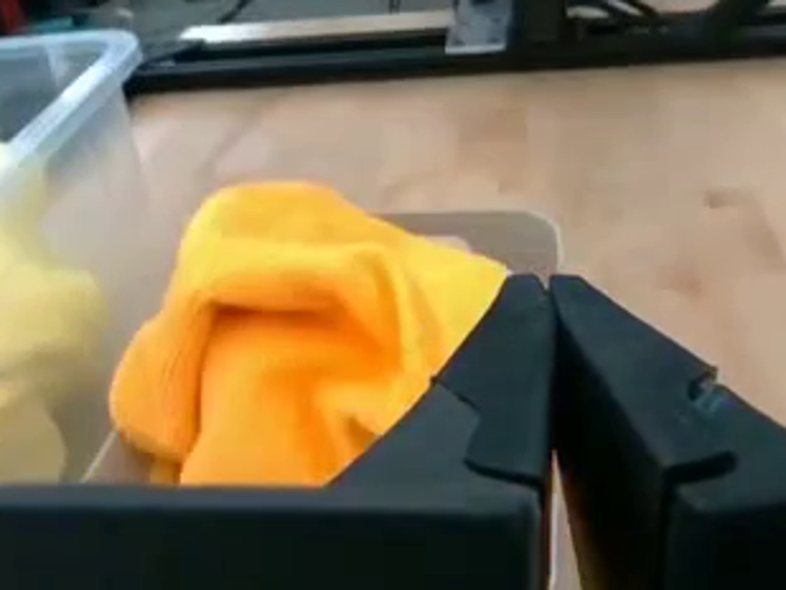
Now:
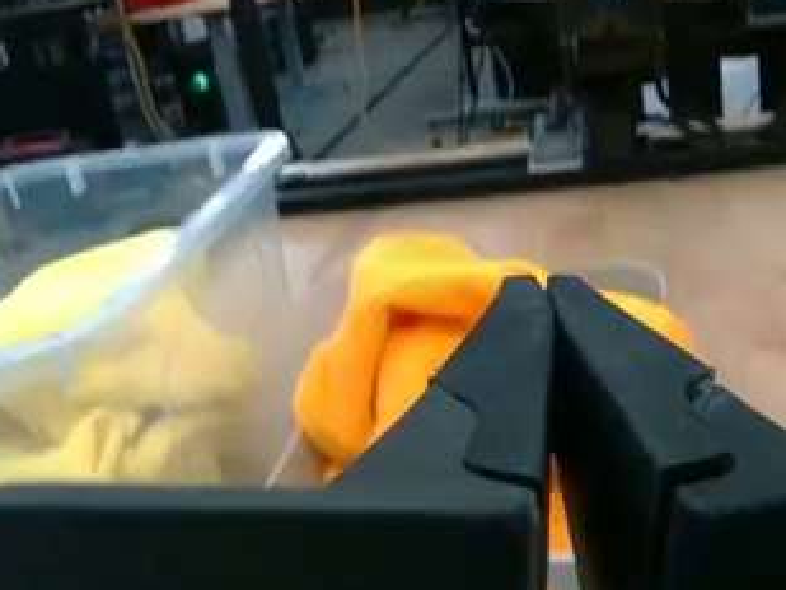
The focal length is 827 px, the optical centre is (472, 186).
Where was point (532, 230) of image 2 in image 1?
[444, 125]
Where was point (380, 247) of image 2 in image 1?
[214, 209]
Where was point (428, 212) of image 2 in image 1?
[336, 94]
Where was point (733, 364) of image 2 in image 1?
[638, 304]
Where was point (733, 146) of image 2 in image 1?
[669, 35]
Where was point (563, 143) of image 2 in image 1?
[487, 21]
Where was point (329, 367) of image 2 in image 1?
[145, 362]
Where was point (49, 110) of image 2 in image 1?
out of view
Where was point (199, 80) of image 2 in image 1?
out of view
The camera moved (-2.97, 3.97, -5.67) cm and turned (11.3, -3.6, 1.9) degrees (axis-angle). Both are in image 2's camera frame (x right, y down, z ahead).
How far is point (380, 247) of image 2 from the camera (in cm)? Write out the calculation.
Same point in image 1: (214, 209)
Lens distortion: small
Without the rotation = (214, 209) rotated by (-11.3, 3.6, -1.9) degrees = (268, 381)
Disparity in y = 381 − 247 = 134 px
Pixels from centre = 381 − 186 = 195 px
Depth = (focal length × move down − pixels from centre × move ahead) ÷ disparity = (827 × 3.97 − 195 × (-5.67)) ÷ 134 = (3283.19 − (-1105.65)) ÷ 134 = 4388.84 ÷ 134 = 32.8 cm
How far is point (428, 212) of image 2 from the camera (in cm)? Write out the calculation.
Same point in image 1: (336, 94)
Lens distortion: small
Without the rotation = (336, 94) rotated by (-11.3, 3.6, -1.9) degrees = (389, 261)
Disparity in y = 261 − 212 = 49 px
Pixels from centre = 261 − 186 = 75 px
Depth = (focal length × move down − pixels from centre × move ahead) ÷ disparity = (827 × 3.97 − 75 × (-5.67)) ÷ 49 = (3283.19 − (-425.25)) ÷ 49 = 3708.44 ÷ 49 = 75.7 cm
